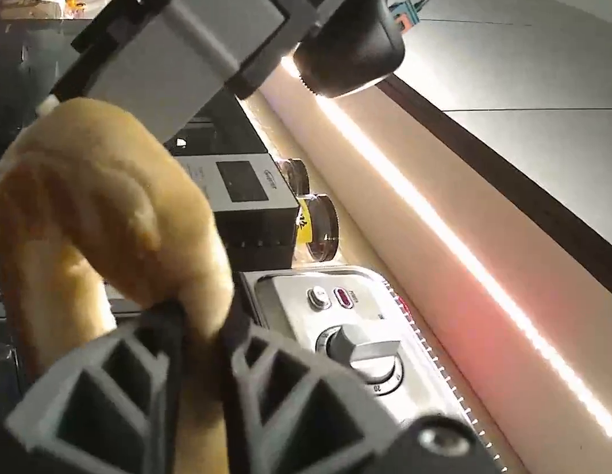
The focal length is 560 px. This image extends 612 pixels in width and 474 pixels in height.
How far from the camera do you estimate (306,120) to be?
1.281 m

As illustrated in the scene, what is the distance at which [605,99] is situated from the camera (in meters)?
0.913

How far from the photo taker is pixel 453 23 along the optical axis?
1206mm

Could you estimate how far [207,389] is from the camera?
111 millimetres

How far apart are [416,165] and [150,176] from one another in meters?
0.776

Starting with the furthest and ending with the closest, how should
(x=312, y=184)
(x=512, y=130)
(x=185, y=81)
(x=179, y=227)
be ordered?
(x=312, y=184) > (x=512, y=130) > (x=185, y=81) > (x=179, y=227)

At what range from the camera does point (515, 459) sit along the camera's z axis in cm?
73.1

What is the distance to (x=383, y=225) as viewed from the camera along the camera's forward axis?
39.68 inches

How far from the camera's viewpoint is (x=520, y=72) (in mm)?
968

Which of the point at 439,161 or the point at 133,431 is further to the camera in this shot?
the point at 439,161

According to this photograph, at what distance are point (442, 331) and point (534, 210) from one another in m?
0.297

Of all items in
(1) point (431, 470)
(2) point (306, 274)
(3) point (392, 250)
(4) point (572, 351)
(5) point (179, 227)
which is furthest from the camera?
(3) point (392, 250)

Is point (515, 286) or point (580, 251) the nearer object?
point (580, 251)

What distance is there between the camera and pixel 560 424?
0.660m

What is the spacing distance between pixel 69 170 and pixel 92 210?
10mm

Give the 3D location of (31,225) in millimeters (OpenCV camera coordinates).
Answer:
(-63, -2, 122)

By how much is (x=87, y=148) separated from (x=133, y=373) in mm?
51

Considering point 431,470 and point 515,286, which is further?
point 515,286

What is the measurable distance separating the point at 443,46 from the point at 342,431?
1.067m

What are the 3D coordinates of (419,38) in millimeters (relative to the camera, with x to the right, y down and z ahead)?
(226, -377, 1067)

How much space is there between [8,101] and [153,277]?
478 millimetres

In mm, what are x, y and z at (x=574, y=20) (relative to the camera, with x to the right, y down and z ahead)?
(696, -536, 1407)

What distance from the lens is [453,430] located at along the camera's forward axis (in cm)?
8.3
